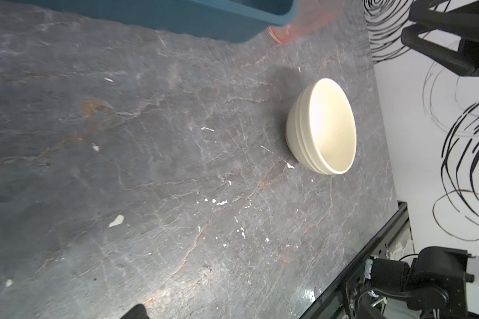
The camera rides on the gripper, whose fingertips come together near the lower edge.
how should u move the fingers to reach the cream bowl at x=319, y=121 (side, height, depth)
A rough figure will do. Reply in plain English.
Along the gripper's own axes, the cream bowl is offset from the fingertips by 10 cm to the right, 1 cm up and 27 cm forward.
